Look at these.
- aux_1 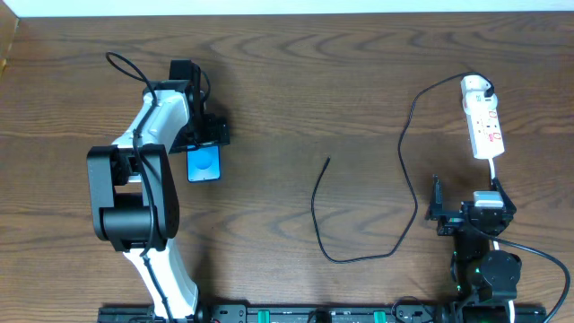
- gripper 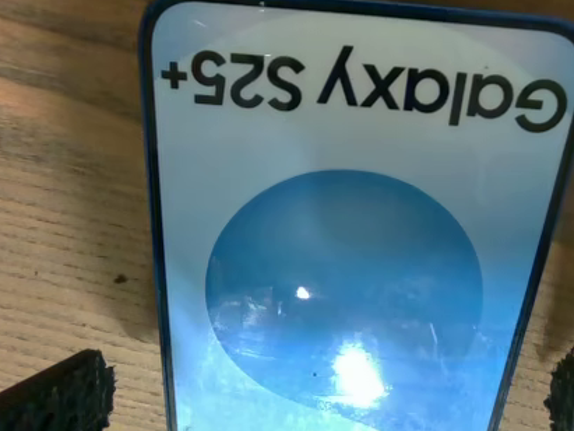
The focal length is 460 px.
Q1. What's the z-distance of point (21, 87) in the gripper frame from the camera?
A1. From where the picture was taken, point (21, 87) in the gripper frame is about 9.4 centimeters away.

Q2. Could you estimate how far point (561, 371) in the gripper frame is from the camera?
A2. The depth of point (561, 371) in the gripper frame is 8.7 centimeters.

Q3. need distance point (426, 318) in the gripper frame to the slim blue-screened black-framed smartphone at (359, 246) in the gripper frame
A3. The estimated distance from the slim blue-screened black-framed smartphone at (359, 246) in the gripper frame to point (426, 318) in the gripper frame is 2.1 centimeters.

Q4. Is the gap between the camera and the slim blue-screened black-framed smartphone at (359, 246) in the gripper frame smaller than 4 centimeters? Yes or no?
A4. no

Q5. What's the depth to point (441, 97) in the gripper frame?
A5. The z-distance from the camera to point (441, 97) in the gripper frame is 7.3 centimeters.

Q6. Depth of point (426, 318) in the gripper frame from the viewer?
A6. The estimated depth of point (426, 318) in the gripper frame from the camera is 8.9 centimeters.

